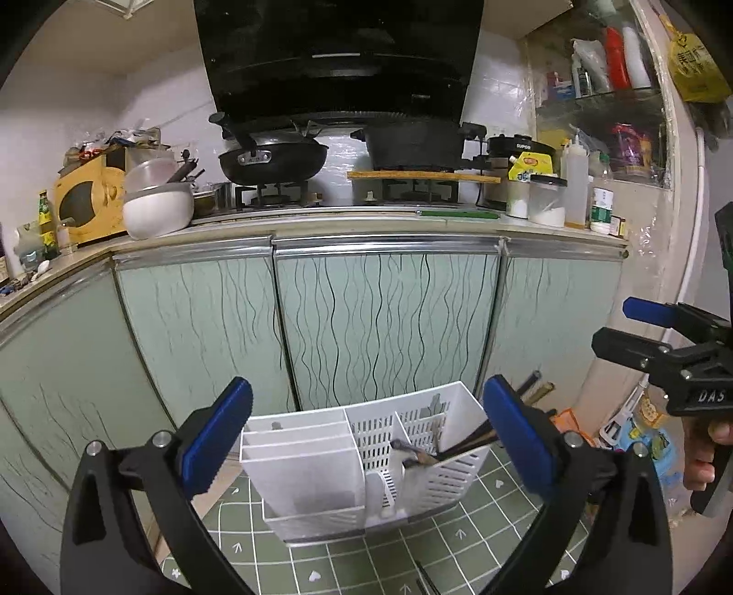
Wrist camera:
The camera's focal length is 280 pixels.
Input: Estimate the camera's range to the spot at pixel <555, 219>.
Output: 52.8 cm
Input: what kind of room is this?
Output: a home kitchen
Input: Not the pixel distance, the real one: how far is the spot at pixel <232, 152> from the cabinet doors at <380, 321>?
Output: 55.5 cm
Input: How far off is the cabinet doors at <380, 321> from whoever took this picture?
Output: 57.0 cm
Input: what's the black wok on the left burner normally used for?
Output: frying or stir-frying food
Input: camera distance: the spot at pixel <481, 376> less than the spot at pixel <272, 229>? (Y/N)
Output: N
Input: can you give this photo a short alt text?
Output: a gripper holds a white plastic rack with utensils in it above a green tiled floor, facing a counter with pans on it.
